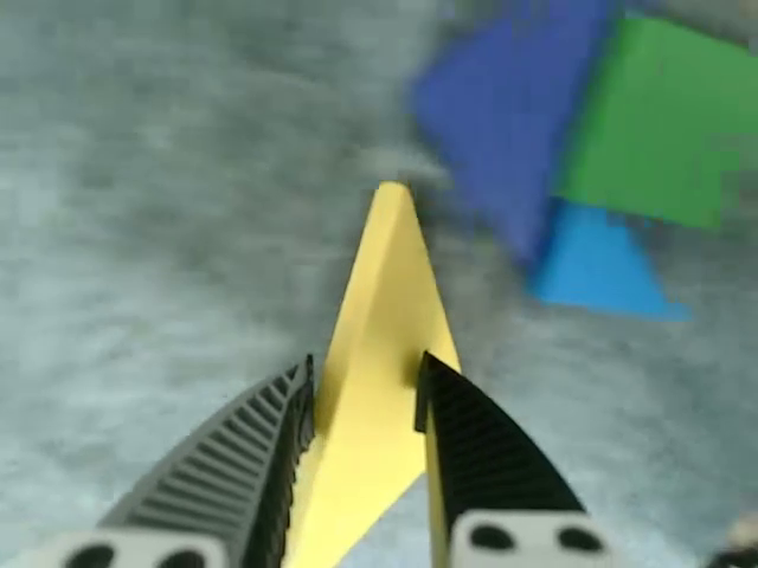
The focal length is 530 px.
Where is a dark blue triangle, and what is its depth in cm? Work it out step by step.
Pixel: (509, 131)
Opposite edges: (416, 84), (565, 130)
Apparent size = √((565 - 416)² + (130 - 84)²) = 156 px
Physical size ≈ 3.3 cm
Distance = focal length × physical size / apparent size = 530 × 3.3 / 156 = 11.2 cm
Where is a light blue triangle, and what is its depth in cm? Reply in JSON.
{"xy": [598, 266], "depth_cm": 13.0}
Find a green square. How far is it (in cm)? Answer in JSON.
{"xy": [663, 118], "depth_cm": 11.0}
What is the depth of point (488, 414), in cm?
10.5
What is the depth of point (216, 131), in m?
0.105
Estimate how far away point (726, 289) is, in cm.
13.9
